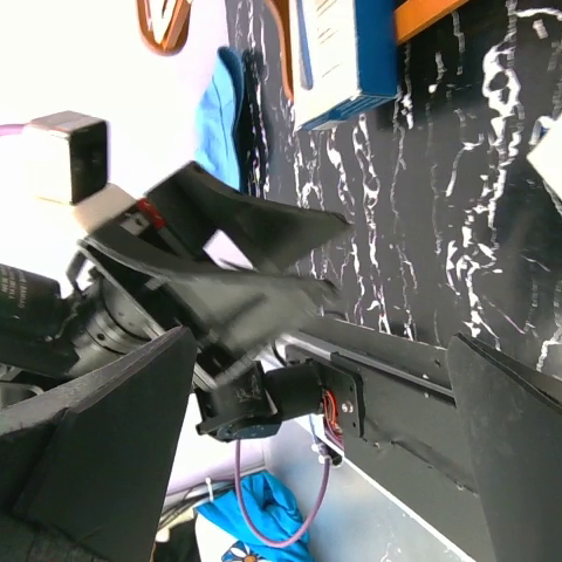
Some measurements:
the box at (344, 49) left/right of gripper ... Right
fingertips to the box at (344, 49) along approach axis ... 25 centimetres
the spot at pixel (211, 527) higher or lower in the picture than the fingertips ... Lower
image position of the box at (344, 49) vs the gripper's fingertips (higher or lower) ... Higher
